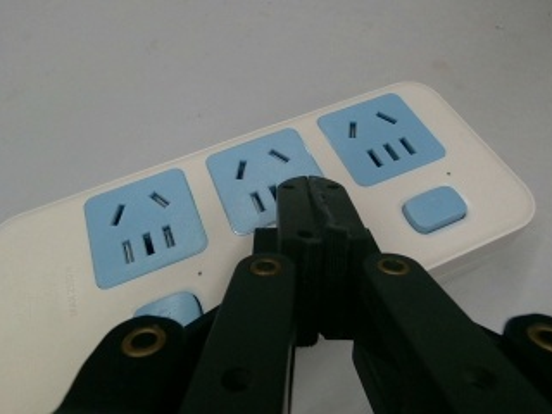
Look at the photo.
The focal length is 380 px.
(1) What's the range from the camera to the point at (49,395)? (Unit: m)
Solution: 0.094 m
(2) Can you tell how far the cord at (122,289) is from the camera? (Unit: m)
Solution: I can't see the cord here.
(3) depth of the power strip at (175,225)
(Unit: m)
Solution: 0.116 m
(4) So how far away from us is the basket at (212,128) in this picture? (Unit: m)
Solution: I don't see any basket in this image.
